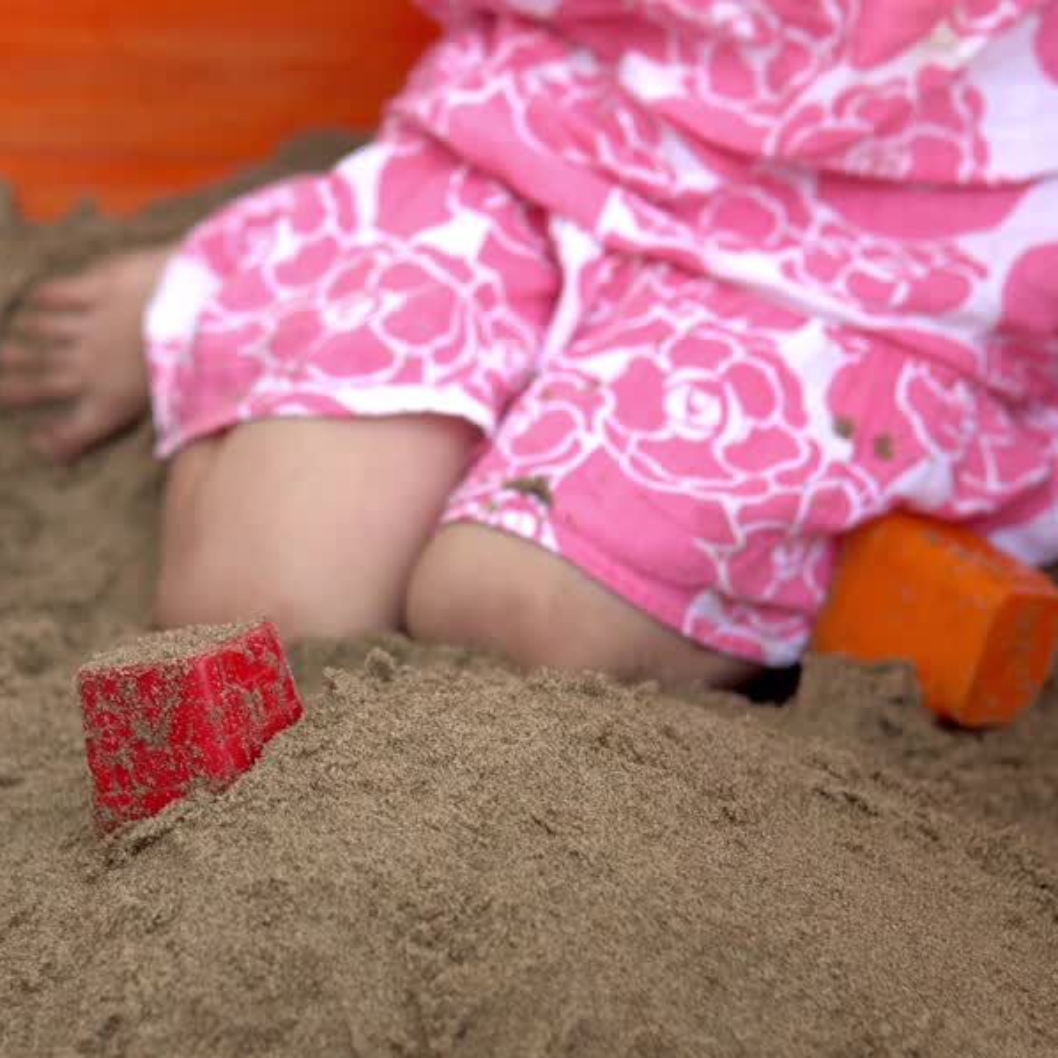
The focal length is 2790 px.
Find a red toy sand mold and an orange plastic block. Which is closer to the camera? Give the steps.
Red toy sand mold: at (181, 715), depth ≈ 68.1 cm
Orange plastic block: at (945, 618), depth ≈ 83.5 cm
Depths: 68.1 < 83.5
Closer to the camera: red toy sand mold
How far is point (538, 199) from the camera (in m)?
0.90
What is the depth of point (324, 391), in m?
0.88
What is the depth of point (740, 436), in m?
0.85
